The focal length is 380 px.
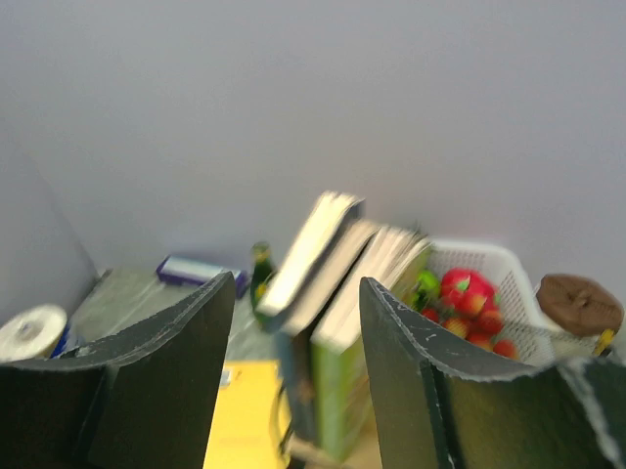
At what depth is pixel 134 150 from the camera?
2.136 feet

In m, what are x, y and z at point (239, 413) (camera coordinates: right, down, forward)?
(-0.108, 0.264, 0.568)

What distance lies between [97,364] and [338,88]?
1.779 feet

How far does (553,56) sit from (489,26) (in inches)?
3.53

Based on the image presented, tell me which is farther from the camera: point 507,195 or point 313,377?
point 507,195

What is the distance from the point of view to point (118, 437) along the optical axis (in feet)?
0.21

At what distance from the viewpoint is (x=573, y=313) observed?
22.28 inches

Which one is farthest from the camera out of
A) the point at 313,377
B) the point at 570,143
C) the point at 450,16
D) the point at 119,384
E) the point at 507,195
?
the point at 507,195

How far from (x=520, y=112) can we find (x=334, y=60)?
0.881ft

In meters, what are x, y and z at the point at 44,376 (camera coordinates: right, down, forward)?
(-0.032, 0.017, 0.045)

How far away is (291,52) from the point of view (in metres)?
0.52

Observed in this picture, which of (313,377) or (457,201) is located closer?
(313,377)

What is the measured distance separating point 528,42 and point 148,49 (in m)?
0.51

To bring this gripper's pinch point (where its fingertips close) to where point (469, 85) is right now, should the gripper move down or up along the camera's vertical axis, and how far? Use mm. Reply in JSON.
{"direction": "up", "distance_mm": 223}

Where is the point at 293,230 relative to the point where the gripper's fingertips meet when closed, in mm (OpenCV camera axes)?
(-28, -31, 581)

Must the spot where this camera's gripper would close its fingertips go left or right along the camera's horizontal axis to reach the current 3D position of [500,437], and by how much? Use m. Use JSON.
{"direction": "right", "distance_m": 0.029}

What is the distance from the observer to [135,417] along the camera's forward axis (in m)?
0.07

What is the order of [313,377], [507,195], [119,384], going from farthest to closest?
[507,195], [313,377], [119,384]

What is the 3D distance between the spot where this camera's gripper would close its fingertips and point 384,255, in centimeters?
17.3

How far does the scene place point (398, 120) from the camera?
563 millimetres

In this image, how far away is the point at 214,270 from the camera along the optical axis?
0.77m

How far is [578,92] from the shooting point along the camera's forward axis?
495mm

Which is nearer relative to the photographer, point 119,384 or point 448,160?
point 119,384

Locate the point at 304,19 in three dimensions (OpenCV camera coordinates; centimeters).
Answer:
(-0.9, -28.3, 49.3)

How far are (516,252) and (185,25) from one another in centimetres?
64.8

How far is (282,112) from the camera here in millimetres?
580

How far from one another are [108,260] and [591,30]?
36.31 inches
